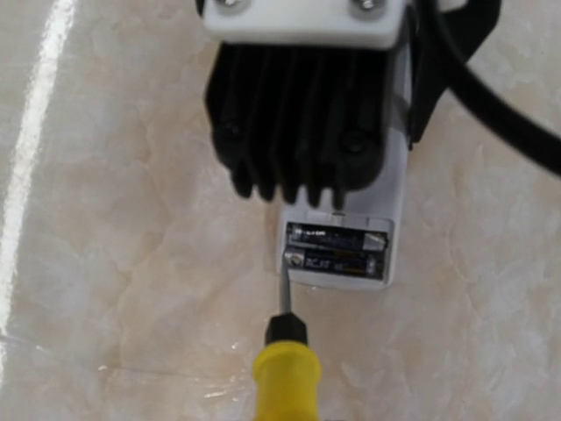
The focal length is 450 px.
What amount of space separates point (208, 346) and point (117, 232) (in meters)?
0.07

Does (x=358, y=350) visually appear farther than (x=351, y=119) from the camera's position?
Yes

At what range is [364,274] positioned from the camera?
19.6cm

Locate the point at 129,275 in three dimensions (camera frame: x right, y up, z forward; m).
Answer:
(-0.066, -0.029, 0.195)

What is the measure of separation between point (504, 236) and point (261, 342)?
157 millimetres

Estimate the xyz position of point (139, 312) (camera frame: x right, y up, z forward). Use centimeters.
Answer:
(-6.2, -4.7, 19.7)

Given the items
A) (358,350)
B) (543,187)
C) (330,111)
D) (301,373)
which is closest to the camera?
(330,111)

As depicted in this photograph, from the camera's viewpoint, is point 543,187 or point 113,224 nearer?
point 113,224

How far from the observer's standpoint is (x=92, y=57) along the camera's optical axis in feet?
0.62

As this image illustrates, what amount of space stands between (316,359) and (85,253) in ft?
0.40

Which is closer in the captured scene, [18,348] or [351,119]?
[351,119]

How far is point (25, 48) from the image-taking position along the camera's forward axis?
181 mm

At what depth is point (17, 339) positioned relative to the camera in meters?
0.18

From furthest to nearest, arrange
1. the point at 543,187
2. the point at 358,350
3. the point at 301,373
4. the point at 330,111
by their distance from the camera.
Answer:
the point at 543,187, the point at 358,350, the point at 301,373, the point at 330,111

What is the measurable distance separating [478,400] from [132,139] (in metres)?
0.25

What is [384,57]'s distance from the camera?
0.248ft

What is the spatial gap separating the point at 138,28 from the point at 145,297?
0.12 m

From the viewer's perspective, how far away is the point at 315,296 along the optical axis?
8.62 inches

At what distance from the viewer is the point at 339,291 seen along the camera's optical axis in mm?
223

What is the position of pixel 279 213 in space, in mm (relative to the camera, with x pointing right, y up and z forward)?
(1, -1, 213)

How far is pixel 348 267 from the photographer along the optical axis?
19.8cm

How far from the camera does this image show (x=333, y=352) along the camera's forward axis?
0.730 feet

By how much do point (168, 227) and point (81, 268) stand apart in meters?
0.04
